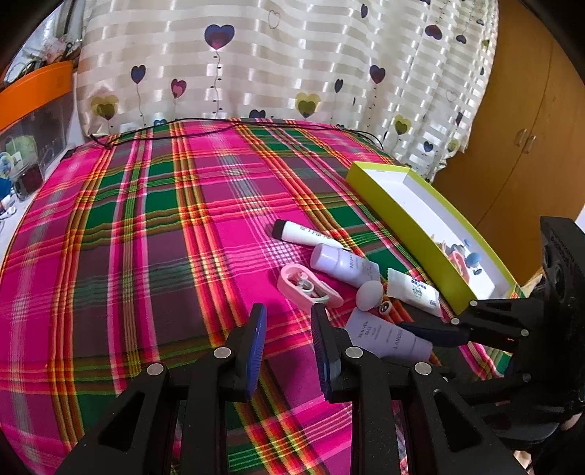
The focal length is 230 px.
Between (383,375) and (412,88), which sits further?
(412,88)

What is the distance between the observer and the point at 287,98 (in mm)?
485

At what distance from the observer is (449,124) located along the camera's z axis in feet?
2.148

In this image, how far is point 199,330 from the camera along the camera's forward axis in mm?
136

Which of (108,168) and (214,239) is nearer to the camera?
(214,239)

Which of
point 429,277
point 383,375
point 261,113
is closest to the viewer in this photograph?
point 383,375

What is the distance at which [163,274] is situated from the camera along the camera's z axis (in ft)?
0.514

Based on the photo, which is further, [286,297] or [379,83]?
[379,83]

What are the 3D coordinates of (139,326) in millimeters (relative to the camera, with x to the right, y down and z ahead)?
(-105, 52, 124)

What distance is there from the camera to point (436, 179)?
37.43 inches

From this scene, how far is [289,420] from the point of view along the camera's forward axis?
108mm

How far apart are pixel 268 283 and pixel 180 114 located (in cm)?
48.5

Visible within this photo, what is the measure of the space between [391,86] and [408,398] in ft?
2.547

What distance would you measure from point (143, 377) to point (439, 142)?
1091mm

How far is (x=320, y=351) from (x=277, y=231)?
5.12 inches

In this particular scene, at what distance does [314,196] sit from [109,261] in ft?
0.777

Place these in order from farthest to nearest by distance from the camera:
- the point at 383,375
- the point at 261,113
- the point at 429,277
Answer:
the point at 261,113, the point at 429,277, the point at 383,375

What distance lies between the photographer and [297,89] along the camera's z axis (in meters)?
0.473

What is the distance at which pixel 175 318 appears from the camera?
13.7 centimetres

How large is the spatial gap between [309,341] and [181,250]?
12.7 centimetres

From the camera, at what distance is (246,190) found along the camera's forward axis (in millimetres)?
252

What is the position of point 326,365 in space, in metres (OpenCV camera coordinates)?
(0.013, 0.043, 0.076)

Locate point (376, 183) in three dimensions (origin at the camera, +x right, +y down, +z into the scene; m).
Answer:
(0.109, -0.086, 0.265)
